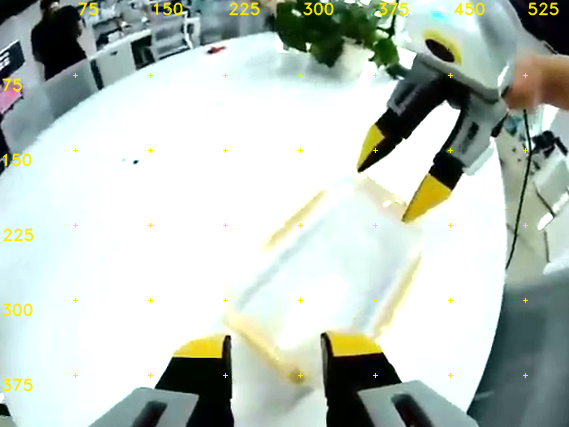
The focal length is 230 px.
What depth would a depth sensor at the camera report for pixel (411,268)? 24.3 centimeters.
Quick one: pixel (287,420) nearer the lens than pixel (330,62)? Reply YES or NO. YES.
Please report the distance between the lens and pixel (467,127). 12.5 centimeters.
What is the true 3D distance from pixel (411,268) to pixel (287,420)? 21.3 centimeters.
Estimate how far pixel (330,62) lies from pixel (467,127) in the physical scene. 53.1 centimeters.
